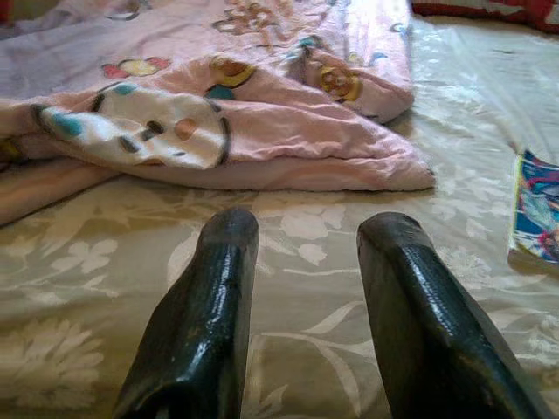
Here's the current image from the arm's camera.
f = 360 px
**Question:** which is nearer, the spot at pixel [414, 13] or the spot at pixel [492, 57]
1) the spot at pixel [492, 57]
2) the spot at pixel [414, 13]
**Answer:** 1

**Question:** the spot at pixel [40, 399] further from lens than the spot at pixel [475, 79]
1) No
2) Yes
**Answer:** 1

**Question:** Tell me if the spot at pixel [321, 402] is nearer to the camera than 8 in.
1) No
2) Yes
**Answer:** 1

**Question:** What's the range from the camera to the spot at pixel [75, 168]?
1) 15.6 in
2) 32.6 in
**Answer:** 1

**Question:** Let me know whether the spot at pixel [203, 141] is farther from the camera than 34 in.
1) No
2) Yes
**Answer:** 1

